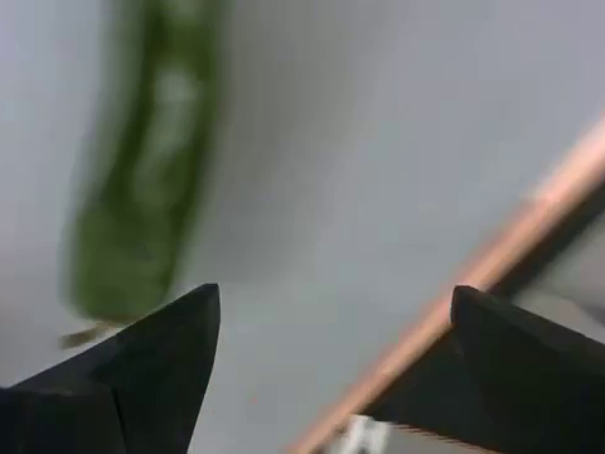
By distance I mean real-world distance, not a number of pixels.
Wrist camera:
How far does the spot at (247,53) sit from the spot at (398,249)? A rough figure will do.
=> ~9 cm
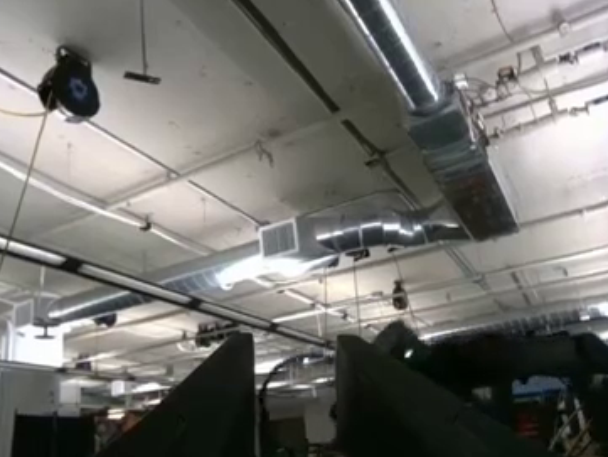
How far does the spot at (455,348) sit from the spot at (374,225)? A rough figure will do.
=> ~210 cm
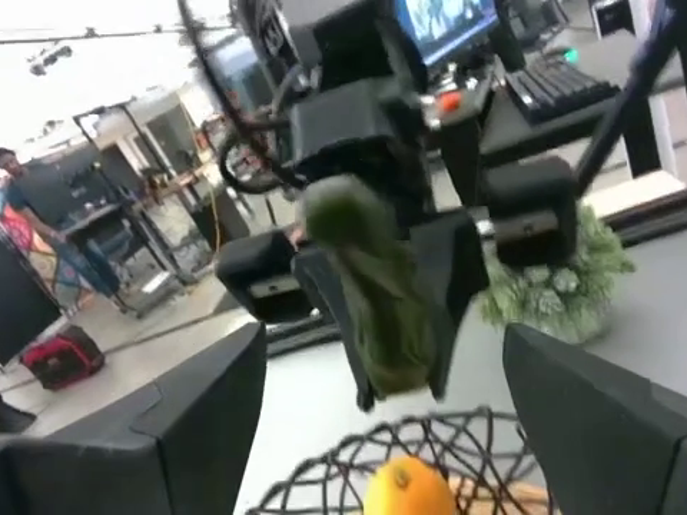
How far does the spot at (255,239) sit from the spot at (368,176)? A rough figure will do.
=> ~7 cm
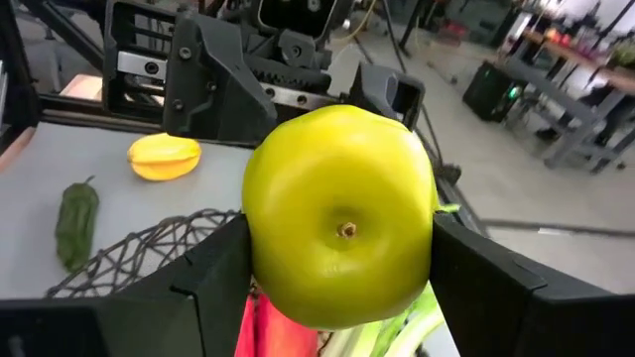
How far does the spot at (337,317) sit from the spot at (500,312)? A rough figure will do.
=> ~4 cm
